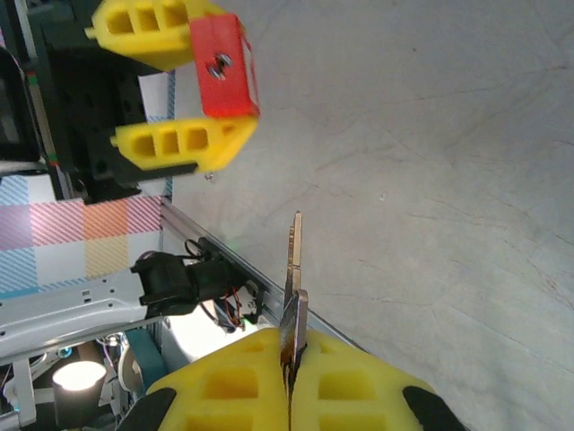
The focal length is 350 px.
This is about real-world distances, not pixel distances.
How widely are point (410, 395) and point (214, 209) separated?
0.561 metres

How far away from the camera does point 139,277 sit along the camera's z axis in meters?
0.475

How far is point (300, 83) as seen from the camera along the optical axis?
406 millimetres

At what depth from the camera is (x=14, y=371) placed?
544mm

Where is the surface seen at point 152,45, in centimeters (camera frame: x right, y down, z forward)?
(-5.8, -7.6, 15.6)

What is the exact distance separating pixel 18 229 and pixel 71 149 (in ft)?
2.094

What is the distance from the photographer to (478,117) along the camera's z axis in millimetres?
260

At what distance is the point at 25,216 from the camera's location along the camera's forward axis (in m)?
0.653

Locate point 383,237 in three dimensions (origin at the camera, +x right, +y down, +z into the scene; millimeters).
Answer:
(97, 20, 338)

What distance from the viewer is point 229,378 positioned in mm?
71

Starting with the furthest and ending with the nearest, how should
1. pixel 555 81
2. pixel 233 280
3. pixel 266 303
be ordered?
pixel 233 280, pixel 266 303, pixel 555 81

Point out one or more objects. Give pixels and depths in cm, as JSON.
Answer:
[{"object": "flat brass key", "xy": [294, 260], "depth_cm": 9.9}]

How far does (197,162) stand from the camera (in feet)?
0.534

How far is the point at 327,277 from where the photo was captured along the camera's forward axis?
1.325 ft

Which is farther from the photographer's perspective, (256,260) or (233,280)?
(233,280)

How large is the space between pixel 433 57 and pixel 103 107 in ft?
0.810

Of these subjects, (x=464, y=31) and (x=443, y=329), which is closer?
(x=464, y=31)

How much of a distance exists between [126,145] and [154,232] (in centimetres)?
70.9
